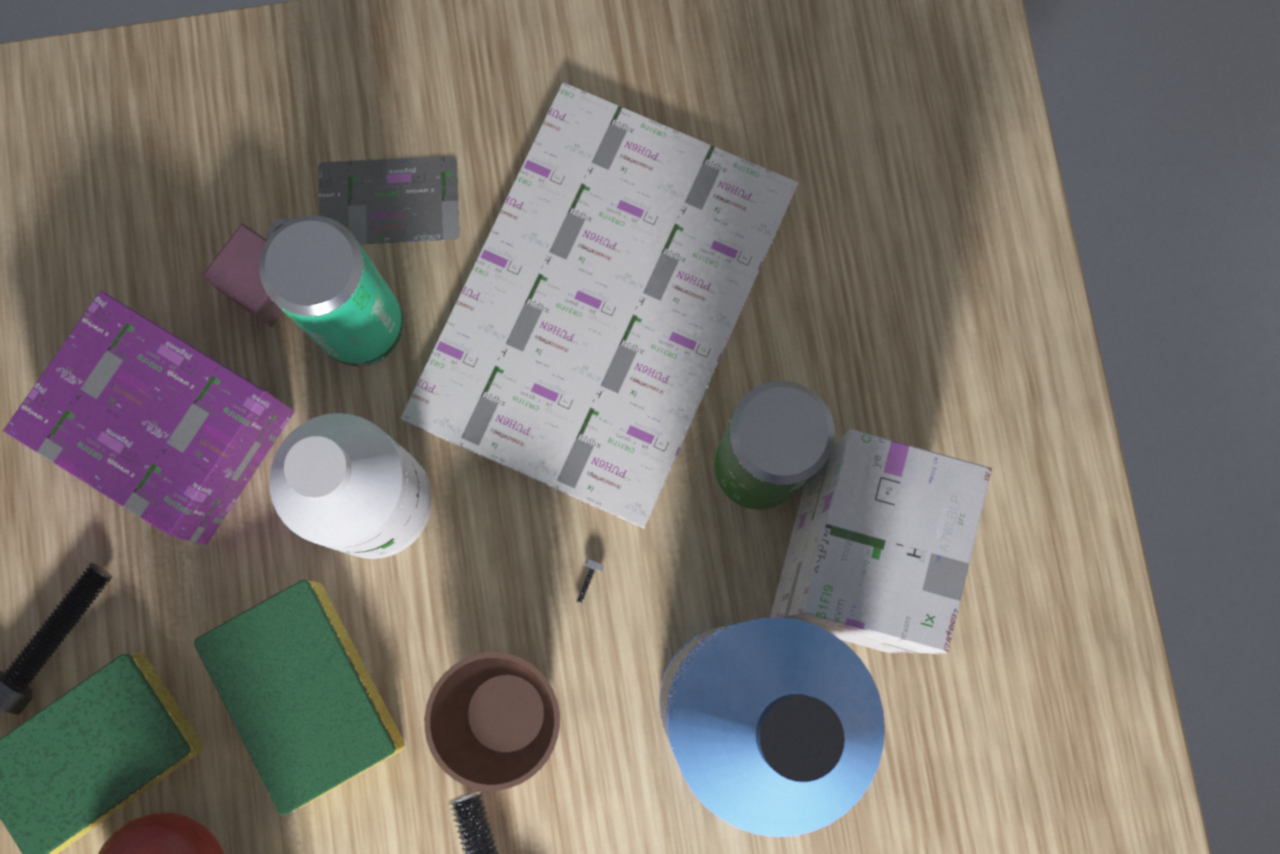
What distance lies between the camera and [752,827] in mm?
535

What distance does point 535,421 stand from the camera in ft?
2.598

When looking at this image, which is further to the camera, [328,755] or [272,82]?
[272,82]

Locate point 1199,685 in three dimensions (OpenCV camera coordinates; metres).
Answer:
(0.656, 0.303, 1.561)

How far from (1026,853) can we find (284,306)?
512 mm

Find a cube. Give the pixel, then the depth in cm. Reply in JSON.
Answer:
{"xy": [243, 275], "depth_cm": 77.5}

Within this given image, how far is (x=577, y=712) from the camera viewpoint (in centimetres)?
77.4

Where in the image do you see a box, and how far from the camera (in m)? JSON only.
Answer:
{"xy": [883, 545], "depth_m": 0.635}

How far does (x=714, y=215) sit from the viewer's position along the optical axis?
813 millimetres

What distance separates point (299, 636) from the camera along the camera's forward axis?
74.3 centimetres

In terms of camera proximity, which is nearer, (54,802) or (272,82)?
(54,802)

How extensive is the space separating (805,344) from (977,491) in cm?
19.9

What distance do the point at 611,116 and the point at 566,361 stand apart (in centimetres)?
15.7

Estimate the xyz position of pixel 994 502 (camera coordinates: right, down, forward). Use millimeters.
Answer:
(212, 45, 796)

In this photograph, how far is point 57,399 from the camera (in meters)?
0.734

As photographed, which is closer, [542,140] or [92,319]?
[92,319]

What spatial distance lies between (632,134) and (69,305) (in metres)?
0.359

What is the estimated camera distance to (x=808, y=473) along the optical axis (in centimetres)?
66.5

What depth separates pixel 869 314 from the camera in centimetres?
81.4
